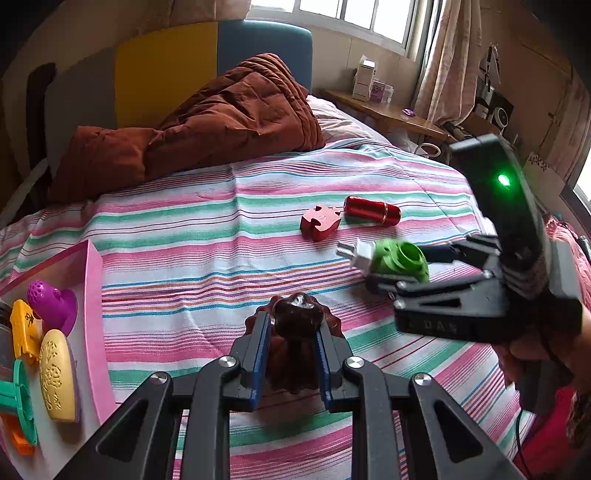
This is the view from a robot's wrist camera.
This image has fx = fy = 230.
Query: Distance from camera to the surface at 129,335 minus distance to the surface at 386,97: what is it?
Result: -87.3 cm
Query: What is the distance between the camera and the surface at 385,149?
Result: 42.6 cm
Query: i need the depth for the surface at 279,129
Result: 32.5 cm
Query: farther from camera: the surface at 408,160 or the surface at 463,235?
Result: the surface at 408,160
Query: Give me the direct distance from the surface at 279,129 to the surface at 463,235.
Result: 34.4 cm
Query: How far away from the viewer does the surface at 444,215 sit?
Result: 31.1 cm
